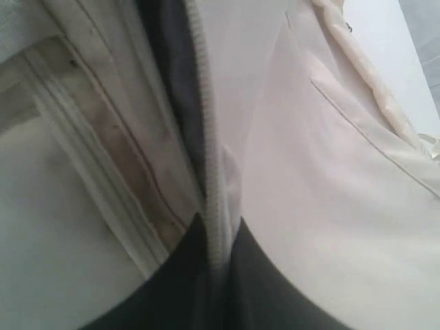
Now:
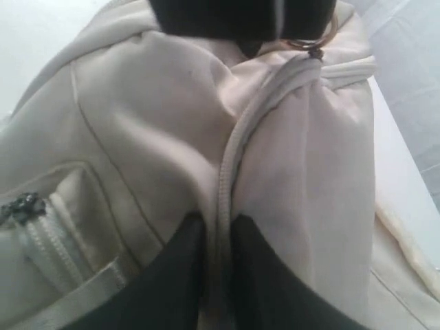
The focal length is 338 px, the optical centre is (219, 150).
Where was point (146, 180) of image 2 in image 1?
out of view
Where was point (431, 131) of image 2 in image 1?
[437, 20]
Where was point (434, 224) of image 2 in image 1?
[425, 107]
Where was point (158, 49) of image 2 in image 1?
out of view
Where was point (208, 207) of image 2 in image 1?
out of view
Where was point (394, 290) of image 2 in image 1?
[356, 122]
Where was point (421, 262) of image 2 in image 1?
[392, 109]
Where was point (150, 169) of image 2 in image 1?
out of view
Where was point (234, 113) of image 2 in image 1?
out of view
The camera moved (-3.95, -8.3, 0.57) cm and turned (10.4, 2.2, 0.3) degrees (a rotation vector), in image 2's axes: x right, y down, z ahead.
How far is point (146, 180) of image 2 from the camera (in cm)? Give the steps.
Same point in image 1: out of view, so can't triangulate
Depth ≈ 11.9 cm
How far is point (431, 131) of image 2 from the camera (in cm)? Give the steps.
Same point in image 1: (437, 20)
Lens distortion: small
With the camera's turn undone = (437, 20) rotated by (-10.4, -2.2, -0.3) degrees = (408, 88)
Shift in y = 88 - 131 = -43 px
Pixels from centre = 88 - 150 = -62 px
Depth = (focal length * move down - pixels from centre * move ahead) / shift = (338 * (-8.3) - (-62) * 0.57) / (-43) = (-2805.4 - (-35.34)) / (-43) = -2770.06 / (-43) = 64.4 cm
